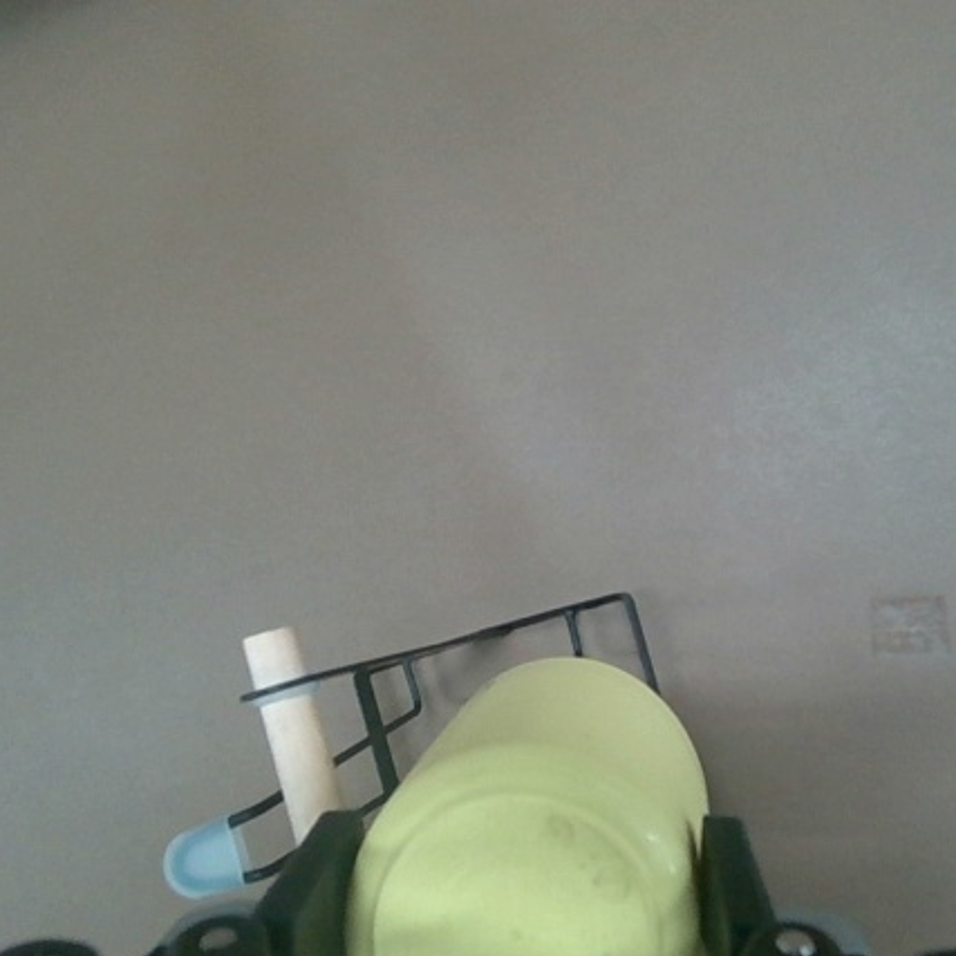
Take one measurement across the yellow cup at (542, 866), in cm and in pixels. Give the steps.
Real size ~ 5.2 cm
Edge pixels: (357, 866), (692, 866)
Apparent size = 692 - 357 = 335 px
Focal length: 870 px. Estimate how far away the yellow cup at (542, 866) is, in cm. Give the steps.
Depth = focal length * real size / apparent size = 870 * 5.2 / 335 = 13.5 cm
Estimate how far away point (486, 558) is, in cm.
38.9
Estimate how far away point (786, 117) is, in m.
0.36
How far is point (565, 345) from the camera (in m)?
0.38
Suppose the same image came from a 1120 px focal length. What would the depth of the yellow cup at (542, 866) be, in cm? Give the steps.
Depth = focal length * real size / apparent size = 1120 * 5.2 / 335 = 17.4 cm
